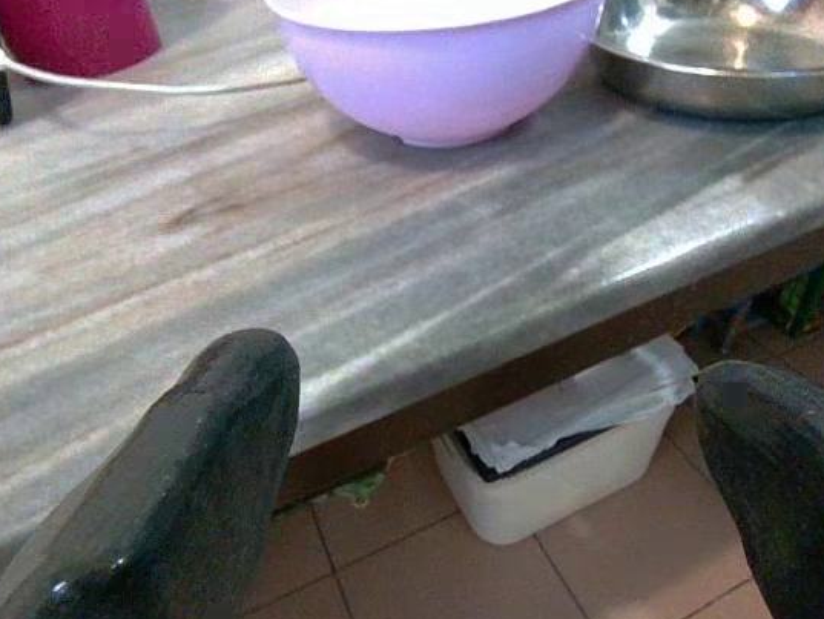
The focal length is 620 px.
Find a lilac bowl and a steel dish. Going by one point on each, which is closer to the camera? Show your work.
Lilac bowl: pixel (430, 51), depth: about 21.5 cm
Steel dish: pixel (760, 34), depth: about 32.8 cm
Comparison: 21.5 < 32.8
Closer to the camera: lilac bowl
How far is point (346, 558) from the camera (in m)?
0.87
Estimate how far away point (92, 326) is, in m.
0.21
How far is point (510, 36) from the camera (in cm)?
21.4
